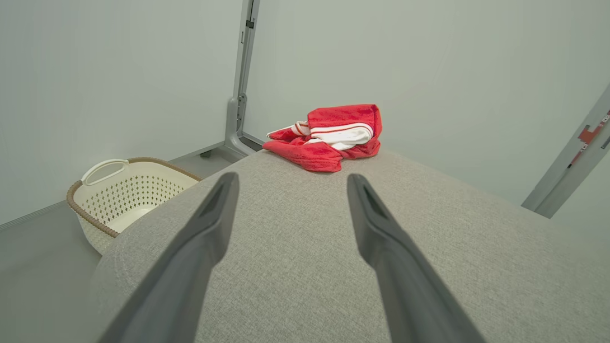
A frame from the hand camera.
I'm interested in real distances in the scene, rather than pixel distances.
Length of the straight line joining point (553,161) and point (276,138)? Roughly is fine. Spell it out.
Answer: Sixty-nine centimetres.
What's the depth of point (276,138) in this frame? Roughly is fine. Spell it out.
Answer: Fifty centimetres.
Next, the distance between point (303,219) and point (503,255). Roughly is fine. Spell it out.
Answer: Twenty-four centimetres.
